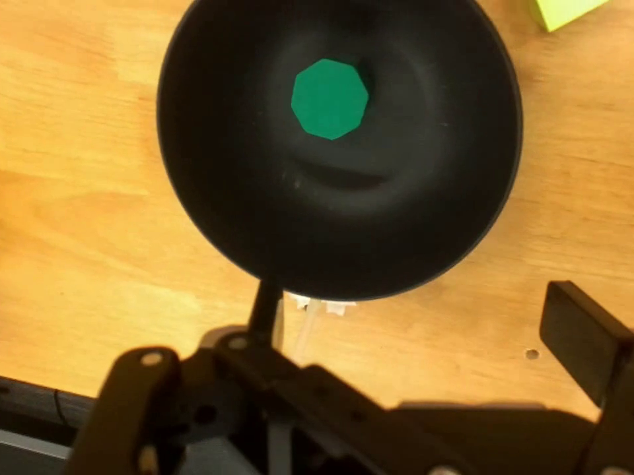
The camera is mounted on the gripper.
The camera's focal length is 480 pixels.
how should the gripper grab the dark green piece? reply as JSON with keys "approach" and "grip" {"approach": "straight down from above, clear of the rim", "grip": "pinch opposite sides gently"}
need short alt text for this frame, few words Gripper beside a black bowl on a wooden table
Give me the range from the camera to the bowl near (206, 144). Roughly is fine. About 0.27 meters.
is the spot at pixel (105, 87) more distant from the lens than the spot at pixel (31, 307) Nope.
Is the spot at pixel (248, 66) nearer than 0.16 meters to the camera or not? Nope.
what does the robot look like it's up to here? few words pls moving objects into or out of a bowl
